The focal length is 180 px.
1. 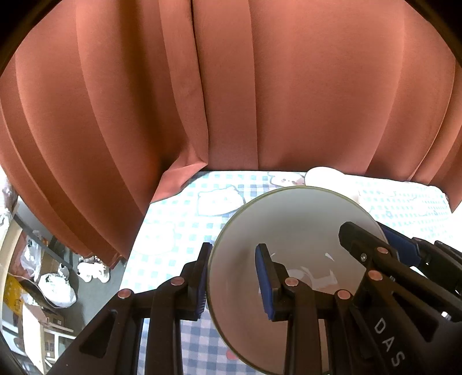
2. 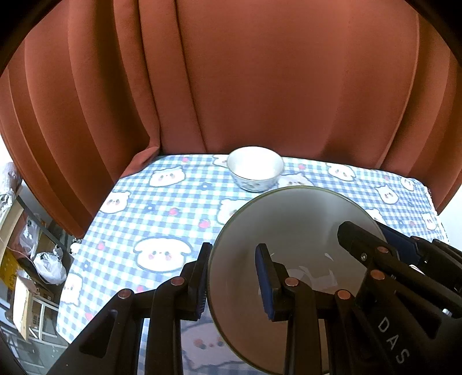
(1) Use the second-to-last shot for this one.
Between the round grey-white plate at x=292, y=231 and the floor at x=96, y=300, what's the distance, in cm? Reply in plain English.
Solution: Around 138.7 cm.
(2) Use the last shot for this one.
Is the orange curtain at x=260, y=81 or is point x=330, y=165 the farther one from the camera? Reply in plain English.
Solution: Point x=330, y=165 sits farther back.
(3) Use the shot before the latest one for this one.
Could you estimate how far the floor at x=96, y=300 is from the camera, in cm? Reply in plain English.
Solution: Roughly 82.2 cm from the viewpoint.
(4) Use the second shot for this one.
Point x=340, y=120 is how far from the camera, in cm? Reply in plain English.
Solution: Looks like 38.7 cm.
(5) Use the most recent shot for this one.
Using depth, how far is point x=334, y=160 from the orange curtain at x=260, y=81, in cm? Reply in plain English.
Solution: I get 33.8 cm.
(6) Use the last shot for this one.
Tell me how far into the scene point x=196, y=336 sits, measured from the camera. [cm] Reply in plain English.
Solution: It's about 21.5 cm away.
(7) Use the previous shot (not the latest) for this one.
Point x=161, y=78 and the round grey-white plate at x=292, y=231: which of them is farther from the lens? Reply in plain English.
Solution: Point x=161, y=78 is the farther one.
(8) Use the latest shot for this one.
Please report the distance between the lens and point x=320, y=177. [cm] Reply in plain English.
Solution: Estimated at 45.7 cm.
